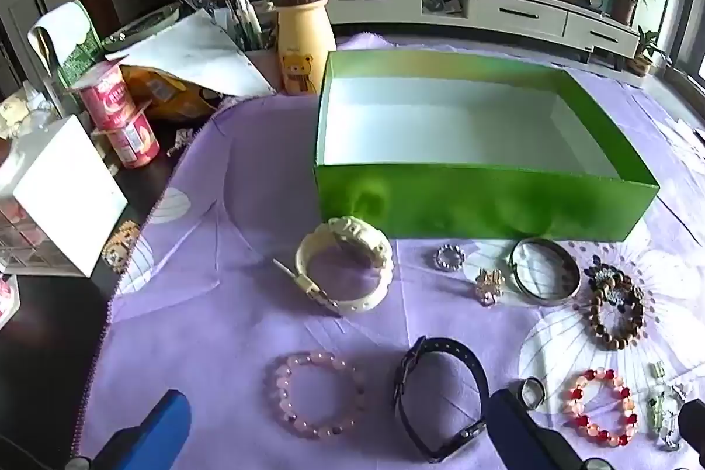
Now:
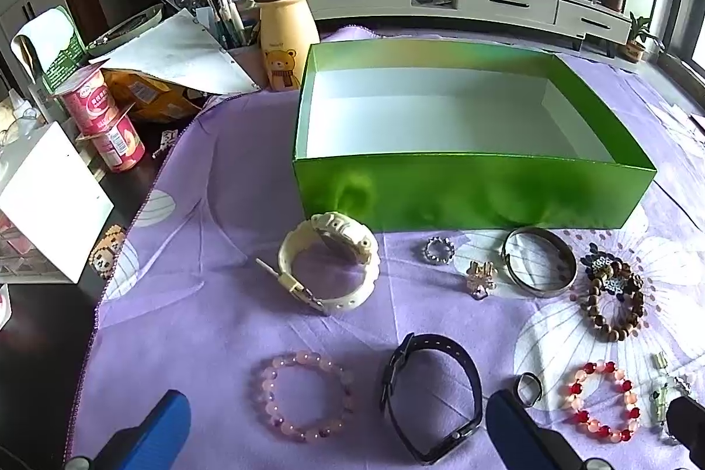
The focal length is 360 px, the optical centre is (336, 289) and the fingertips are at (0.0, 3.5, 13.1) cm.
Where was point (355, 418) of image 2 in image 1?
[366, 416]
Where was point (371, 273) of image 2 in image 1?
[386, 277]
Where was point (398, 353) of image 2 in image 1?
[409, 355]
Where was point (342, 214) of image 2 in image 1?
[359, 220]
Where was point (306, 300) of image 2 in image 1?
[322, 301]
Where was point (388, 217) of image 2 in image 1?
[401, 223]
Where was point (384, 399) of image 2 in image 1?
[395, 399]
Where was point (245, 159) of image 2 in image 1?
[261, 161]
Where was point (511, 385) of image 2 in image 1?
[515, 389]
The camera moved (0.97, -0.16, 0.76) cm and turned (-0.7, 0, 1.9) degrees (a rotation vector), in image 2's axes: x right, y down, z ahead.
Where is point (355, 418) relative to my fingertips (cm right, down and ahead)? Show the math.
In image 1: (366, 416)
Lens distortion: too large to triangulate
Depth ≈ 19.5 cm
Right of the camera ≈ 1.1 cm
Down from the camera ≈ 7.3 cm
Offset = (right, down, depth) - fingertips = (1.1, 7.3, 19.5) - (0.0, 3.5, 13.1) = (1.1, 3.8, 6.4) cm
Between the fingers? no
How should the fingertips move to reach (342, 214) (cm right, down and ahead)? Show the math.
In image 1: (359, 220)
Lens distortion: small
Corrected for the turn = (359, 220) rotated by (0.7, 0, -1.9) degrees = (357, 215)
Parallax in x = 357 - 342 = 15 px
Pixels from centre = 357 - 336 = 21 px
Depth = (focal length × move right - pixels from centre × move ahead) / parallax = (360 × 0.97 - 21 × 0.76) / 15 = (349.2 - 15.96) / 15 = 333.24 / 15 = 22.2 cm
Right of the camera = (x - centre x) × depth / focal length = (342 - 336) × 22.2 / 360 = 0.4 cm
Down from the camera = (y - centre y) × depth / focal length = (214 - 289) × 22.2 / 360 = -4.6 cm
Offset = (right, down, depth) - fingertips = (0.4, -4.6, 22.2) - (0.0, 3.5, 13.1) = (0.4, -8.1, 9.1) cm
Between the fingers? no
